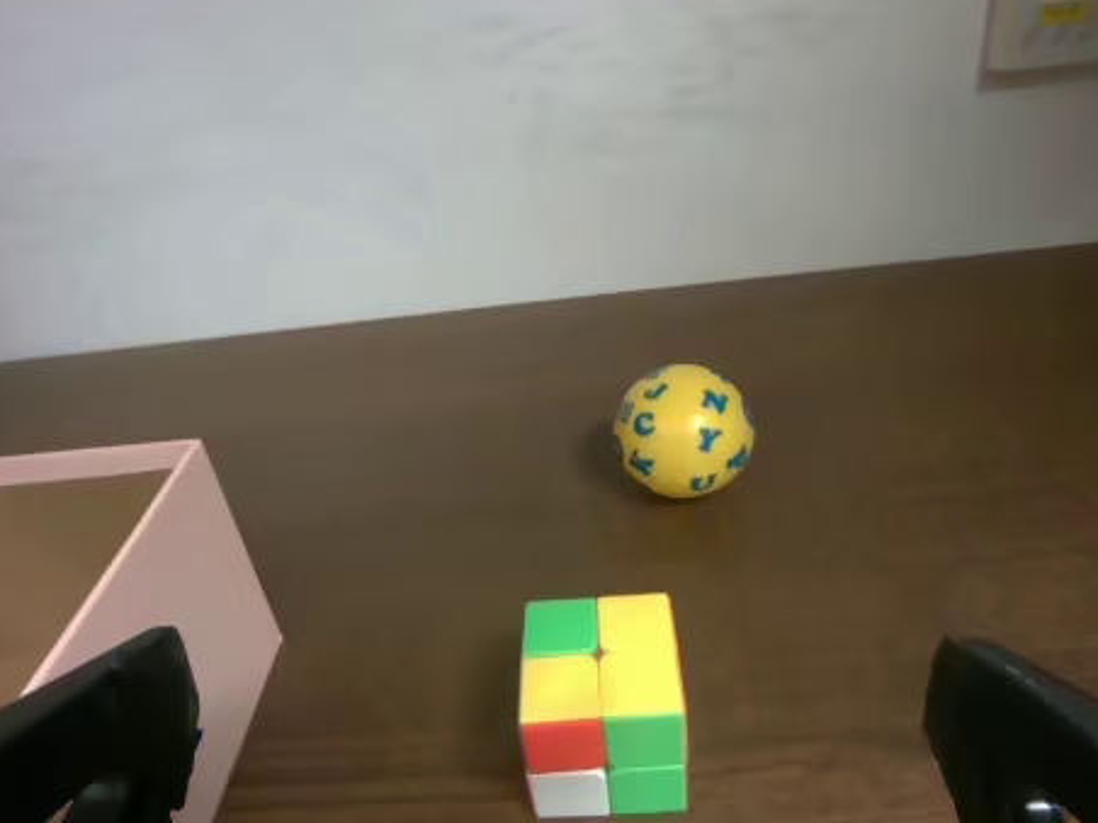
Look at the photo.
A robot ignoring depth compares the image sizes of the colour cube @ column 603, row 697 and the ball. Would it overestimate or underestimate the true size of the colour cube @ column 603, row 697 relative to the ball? overestimate
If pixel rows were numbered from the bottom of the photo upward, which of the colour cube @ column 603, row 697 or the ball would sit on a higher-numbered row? the ball
